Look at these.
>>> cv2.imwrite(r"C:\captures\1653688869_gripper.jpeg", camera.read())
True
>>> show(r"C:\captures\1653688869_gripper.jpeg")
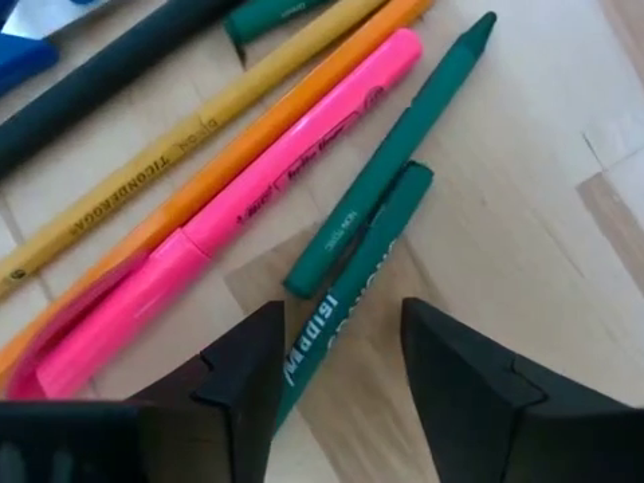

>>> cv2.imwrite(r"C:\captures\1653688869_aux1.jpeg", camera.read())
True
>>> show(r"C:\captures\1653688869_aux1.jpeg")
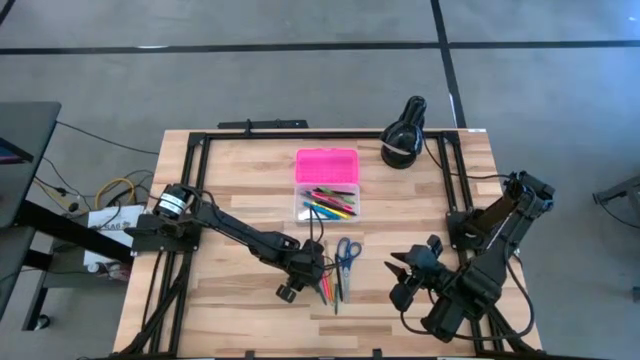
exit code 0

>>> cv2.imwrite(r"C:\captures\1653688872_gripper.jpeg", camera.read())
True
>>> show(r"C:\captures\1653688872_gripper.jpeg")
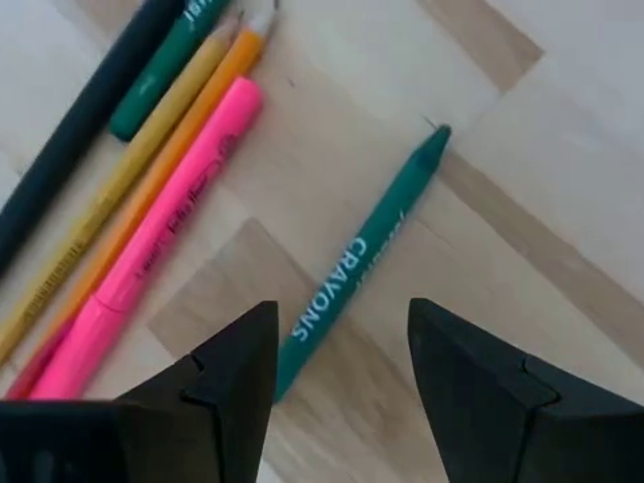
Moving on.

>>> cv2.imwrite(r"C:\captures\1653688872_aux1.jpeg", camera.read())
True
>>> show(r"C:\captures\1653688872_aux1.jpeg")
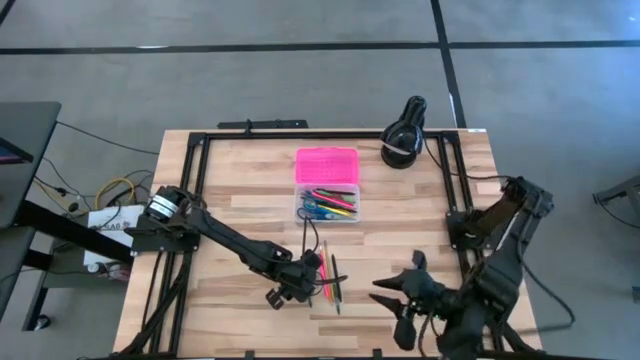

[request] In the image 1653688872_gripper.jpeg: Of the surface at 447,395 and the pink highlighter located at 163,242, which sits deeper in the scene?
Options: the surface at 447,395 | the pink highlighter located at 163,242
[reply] the pink highlighter located at 163,242
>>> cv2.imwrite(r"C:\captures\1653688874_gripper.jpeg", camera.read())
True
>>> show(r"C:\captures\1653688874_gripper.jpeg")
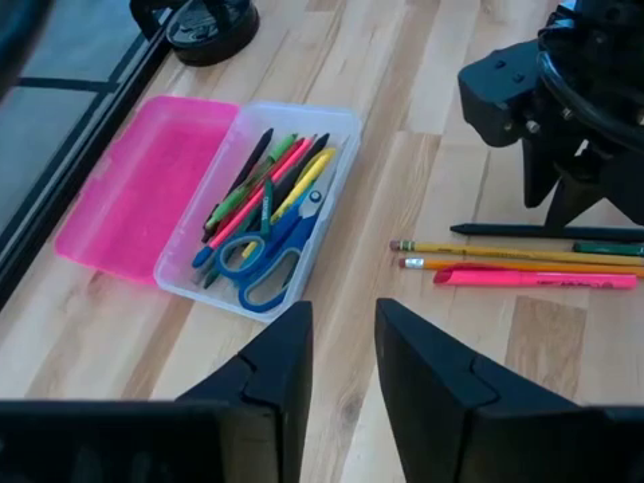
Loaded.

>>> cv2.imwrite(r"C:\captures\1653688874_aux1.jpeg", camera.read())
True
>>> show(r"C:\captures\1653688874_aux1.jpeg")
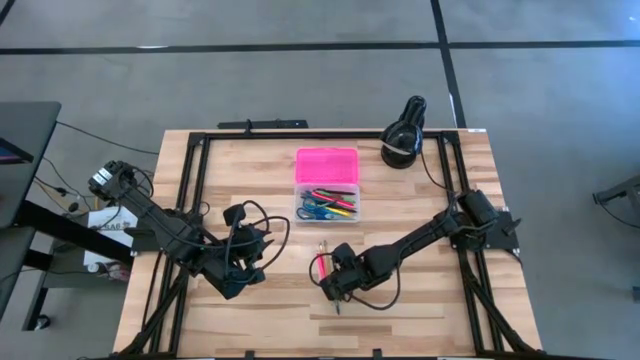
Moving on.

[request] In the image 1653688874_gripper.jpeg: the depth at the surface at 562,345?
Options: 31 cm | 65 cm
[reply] 31 cm
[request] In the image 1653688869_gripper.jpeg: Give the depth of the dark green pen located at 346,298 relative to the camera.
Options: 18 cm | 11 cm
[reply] 11 cm
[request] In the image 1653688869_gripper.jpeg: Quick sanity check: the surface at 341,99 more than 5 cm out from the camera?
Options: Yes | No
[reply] Yes
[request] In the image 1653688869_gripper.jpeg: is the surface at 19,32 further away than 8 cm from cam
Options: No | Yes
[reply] Yes
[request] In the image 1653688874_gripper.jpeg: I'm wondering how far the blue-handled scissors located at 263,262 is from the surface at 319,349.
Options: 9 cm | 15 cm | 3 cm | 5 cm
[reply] 9 cm
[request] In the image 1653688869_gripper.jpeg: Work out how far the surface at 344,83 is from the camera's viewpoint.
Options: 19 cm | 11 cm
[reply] 11 cm
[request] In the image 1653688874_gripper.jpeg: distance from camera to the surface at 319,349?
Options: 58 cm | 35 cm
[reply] 35 cm
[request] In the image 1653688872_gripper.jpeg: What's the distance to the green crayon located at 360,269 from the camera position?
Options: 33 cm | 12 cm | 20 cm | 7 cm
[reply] 12 cm
